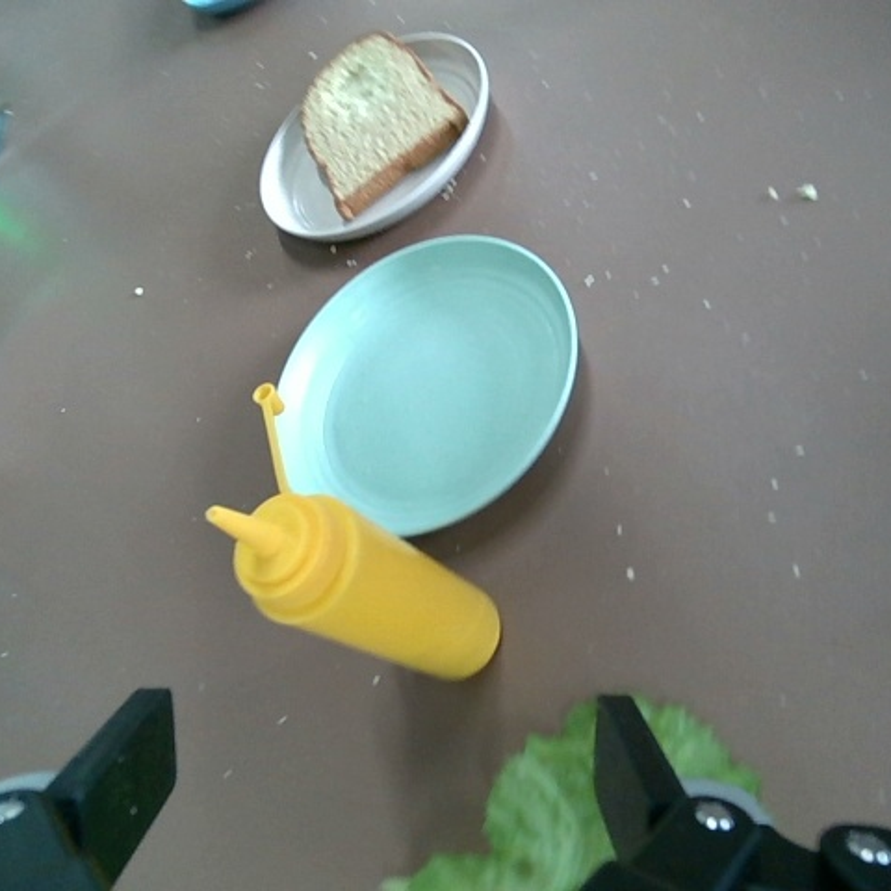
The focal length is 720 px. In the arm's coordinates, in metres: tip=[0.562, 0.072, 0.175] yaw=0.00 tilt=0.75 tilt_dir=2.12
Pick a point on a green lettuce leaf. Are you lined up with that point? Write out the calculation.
Green lettuce leaf: pixel (542, 825)
Spot straight below the gripper: (600, 769)
Error right in the image ≈ -0.021 m
Error up in the image ≈ -0.021 m
Image right, in the arm's axes = (cos(yaw), sin(yaw)) = (cos(0.00), sin(0.00)) = (1.000, 0.000)
Image up, in the arm's axes = (-sin(yaw), cos(yaw)) = (0.000, 1.000)
Move = error right × image right + error up × image up = -0.021 × (1.000, 0.000) + (-0.021) × (0.000, 1.000) = (-0.021, -0.021) m
Target = tip + move = (0.562, 0.072) + (-0.021, -0.021) = (0.541, 0.051) m
Length of the move = √((-0.021)² + (-0.021)²) = 0.030 m
Lined up (within 0.02 m)? 0.030 ≥ 0.02, so no
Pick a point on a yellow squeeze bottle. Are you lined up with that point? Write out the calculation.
Yellow squeeze bottle: pixel (333, 576)
Spot straight below the gripper: (600, 769)
Error right in the image ≈ -0.047 m
Error up in the image ≈ 0.053 m
Image right, in the arm's axes = (cos(yaw), sin(yaw)) = (cos(0.00), sin(0.00)) = (1.000, 0.000)
Image up, in the arm's axes = (-sin(yaw), cos(yaw)) = (0.000, 1.000)
Move = error right × image right + error up × image up = -0.047 × (1.000, 0.000) + 0.053 × (0.000, 1.000) = (-0.047, 0.053) m
Target = tip + move = (0.562, 0.072) + (-0.047, 0.053) = (0.515, 0.125) m
Length of the move = √((-0.047)² + 0.053²) = 0.071 m
Lined up (within 0.02 m)? 0.071 ≥ 0.02, so no
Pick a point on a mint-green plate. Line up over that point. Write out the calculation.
Mint-green plate: pixel (424, 388)
Spot straight below the gripper: (600, 769)
Error right in the image ≈ -0.080 m
Error up in the image ≈ 0.218 m
Image right, in the arm's axes = (cos(yaw), sin(yaw)) = (cos(0.00), sin(0.00)) = (1.000, 0.000)
Image up, in the arm's axes = (-sin(yaw), cos(yaw)) = (0.000, 1.000)
Move = error right × image right + error up × image up = -0.080 × (1.000, 0.000) + 0.218 × (0.000, 1.000) = (-0.080, 0.218) m
Target = tip + move = (0.562, 0.072) + (-0.080, 0.218) = (0.482, 0.290) m
Length of the move = √((-0.080)² + 0.218²) = 0.232 m
Lined up already (within 0.02 m)? 0.232 ≥ 0.02, so no
